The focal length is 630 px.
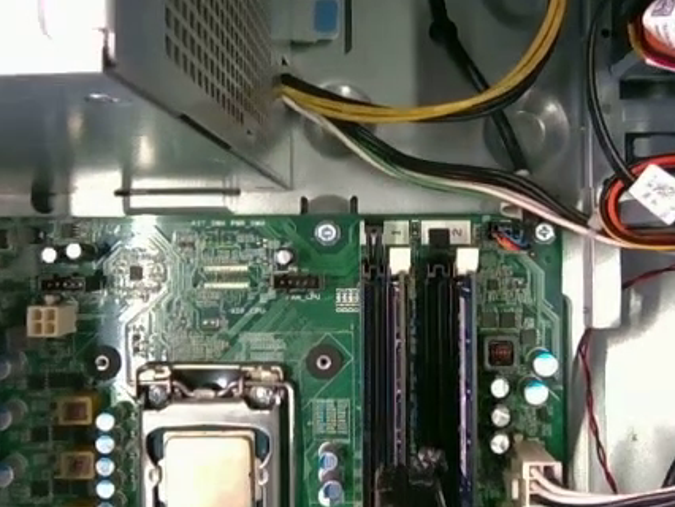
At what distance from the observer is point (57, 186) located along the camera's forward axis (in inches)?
8.07

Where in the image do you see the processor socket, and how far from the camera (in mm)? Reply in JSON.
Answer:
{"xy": [209, 468], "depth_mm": 208}

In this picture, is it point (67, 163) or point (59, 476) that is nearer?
point (67, 163)

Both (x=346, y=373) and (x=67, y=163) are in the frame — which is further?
(x=346, y=373)

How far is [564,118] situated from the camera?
0.22 meters

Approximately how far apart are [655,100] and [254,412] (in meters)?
0.17

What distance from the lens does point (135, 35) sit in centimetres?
7.8

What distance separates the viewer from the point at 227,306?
0.21 m

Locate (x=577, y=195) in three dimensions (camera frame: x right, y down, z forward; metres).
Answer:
(0.084, -0.020, 0.215)

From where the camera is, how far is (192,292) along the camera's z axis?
0.702 ft

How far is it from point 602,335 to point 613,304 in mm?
13

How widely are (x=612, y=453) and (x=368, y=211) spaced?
0.12 metres

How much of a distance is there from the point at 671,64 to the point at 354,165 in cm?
10.5

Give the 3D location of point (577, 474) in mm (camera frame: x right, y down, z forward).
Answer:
(83, 76, 212)

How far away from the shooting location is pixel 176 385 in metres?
0.21

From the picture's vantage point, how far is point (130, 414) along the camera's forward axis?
214mm

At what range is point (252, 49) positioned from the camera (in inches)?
6.04
